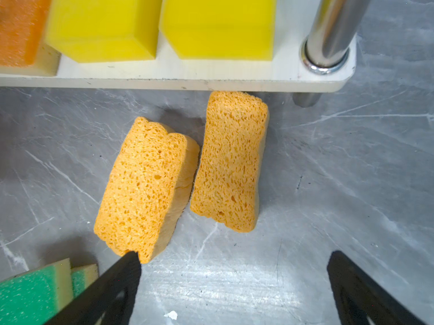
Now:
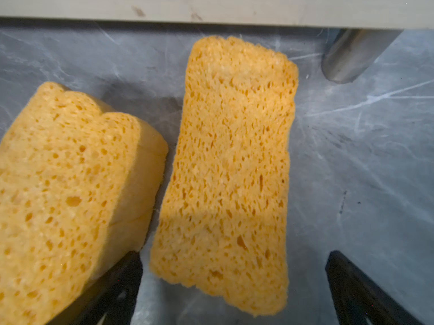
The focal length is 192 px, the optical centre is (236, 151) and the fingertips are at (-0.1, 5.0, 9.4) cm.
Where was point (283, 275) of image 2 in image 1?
[253, 214]
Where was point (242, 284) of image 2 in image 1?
[233, 218]
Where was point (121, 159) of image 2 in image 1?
[178, 156]
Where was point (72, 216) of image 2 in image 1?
[157, 183]
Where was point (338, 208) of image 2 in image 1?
[296, 186]
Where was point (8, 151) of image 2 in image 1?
[125, 153]
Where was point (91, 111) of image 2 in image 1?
[162, 132]
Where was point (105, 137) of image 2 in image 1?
[170, 146]
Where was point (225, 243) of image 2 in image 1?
[225, 199]
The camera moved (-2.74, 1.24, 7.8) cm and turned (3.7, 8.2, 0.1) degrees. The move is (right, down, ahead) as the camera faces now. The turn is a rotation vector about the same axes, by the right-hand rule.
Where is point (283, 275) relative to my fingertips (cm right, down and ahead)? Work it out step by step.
In image 1: (253, 214)
Lens distortion: small
With the camera's turn undone = (253, 214) rotated by (-3.7, -8.2, -0.1) degrees = (226, 228)
Parallax in x = 226 - 283 = -57 px
Pixels from centre = 226 - 236 = -10 px
Depth = (focal length * move right - pixels from centre * move ahead) / parallax = (192 * (-2.74) - (-10) * 7.8) / (-57) = (-526.08 - (-78)) / (-57) = -448.08 / (-57) = 7.9 cm
Right of the camera ~ 1.9 cm
Down from the camera ~ 4.8 cm
Offset = (right, down, depth) - fingertips = (1.9, 4.8, 7.9) - (-0.1, 5.0, 9.4) = (2.0, -0.2, -1.5) cm
Between the fingers? yes
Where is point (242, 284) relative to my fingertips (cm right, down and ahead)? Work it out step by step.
In image 1: (233, 218)
Lens distortion: small
With the camera's turn undone = (233, 218) rotated by (-3.7, -8.2, -0.1) degrees = (205, 233)
Parallax in y = 233 - 284 = -51 px
Pixels from centre = 233 - 151 = 82 px
Depth = (focal length * move down - pixels from centre * move ahead) / parallax = (192 * 1.24 - 82 * 7.8) / (-51) = (238.08 - 639.6) / (-51) = -401.52 / (-51) = 7.9 cm
Right of the camera ~ 0.3 cm
Down from the camera ~ 5.1 cm
Offset = (right, down, depth) - fingertips = (0.3, 5.1, 7.9) - (-0.1, 5.0, 9.4) = (0.4, 0.1, -1.5) cm
Between the fingers? yes
